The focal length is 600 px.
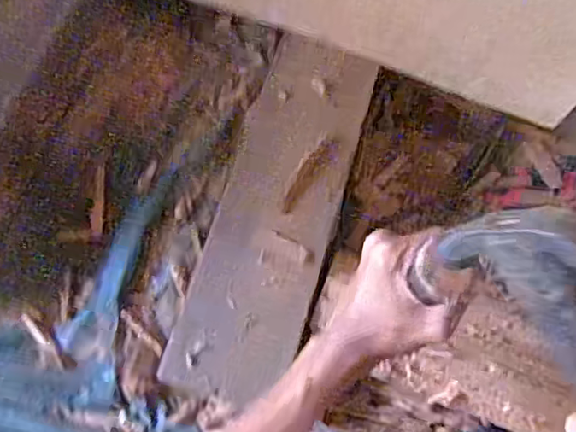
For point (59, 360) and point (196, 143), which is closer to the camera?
point (59, 360)

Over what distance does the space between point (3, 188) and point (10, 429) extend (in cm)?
23.6

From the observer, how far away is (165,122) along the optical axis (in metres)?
0.674

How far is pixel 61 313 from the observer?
1.989ft

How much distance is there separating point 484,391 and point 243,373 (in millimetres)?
228

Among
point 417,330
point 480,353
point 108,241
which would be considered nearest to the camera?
point 417,330

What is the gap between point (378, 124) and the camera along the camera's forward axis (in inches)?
27.00

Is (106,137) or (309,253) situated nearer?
(309,253)

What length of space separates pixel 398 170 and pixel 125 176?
30.8 centimetres

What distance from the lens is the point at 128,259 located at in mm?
628

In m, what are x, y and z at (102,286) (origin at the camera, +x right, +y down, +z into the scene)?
(-0.192, 0.073, 0.618)

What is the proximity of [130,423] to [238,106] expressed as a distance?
14.26 inches

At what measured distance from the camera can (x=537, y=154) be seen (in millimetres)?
726

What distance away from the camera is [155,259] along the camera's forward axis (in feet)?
2.073

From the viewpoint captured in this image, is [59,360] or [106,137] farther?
[106,137]

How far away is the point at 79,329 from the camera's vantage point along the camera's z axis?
1.975ft

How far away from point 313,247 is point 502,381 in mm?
219

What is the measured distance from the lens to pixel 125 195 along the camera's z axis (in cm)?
64.8

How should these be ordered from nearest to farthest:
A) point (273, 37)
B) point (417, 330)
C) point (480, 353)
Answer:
point (417, 330) → point (480, 353) → point (273, 37)

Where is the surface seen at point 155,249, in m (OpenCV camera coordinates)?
(-0.141, 0.036, 0.635)

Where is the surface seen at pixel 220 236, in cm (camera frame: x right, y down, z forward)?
(-6.5, 2.0, 57.0)

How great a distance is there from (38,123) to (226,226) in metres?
0.229

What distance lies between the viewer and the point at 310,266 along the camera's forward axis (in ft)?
1.927
